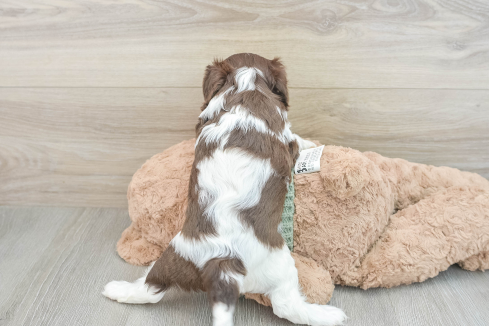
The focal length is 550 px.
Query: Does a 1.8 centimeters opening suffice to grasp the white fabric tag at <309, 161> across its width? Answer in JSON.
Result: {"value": false}
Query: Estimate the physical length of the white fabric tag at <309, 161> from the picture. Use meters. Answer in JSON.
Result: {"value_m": 0.045}
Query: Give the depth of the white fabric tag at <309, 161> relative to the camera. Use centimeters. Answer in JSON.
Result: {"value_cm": 61.4}
